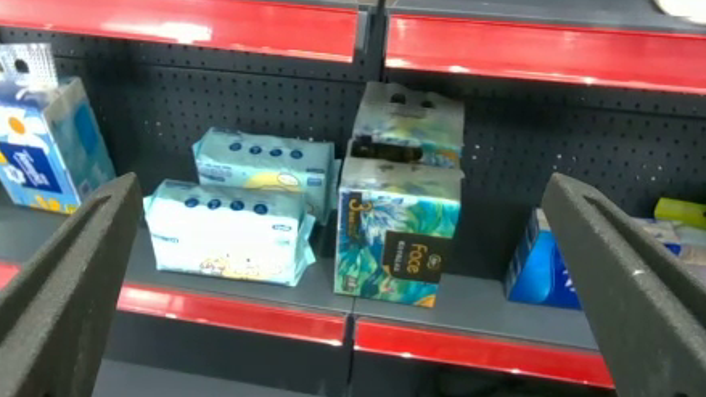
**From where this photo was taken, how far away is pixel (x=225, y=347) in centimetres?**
102.3 cm

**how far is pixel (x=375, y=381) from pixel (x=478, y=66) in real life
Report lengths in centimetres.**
74.1 cm

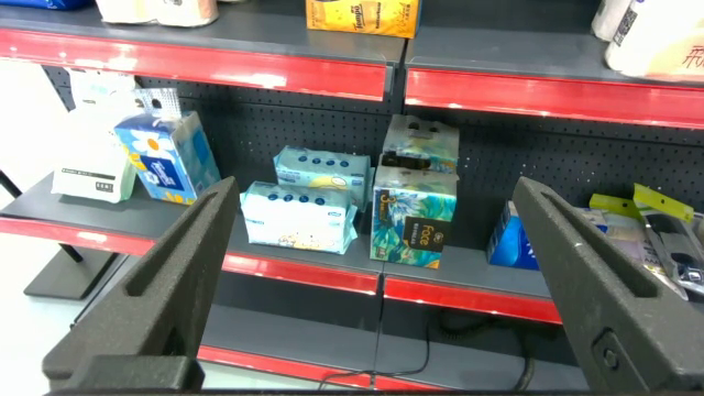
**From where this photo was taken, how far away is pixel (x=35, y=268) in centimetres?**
137.9 cm

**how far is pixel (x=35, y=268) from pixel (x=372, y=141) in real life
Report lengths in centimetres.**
143.1 cm

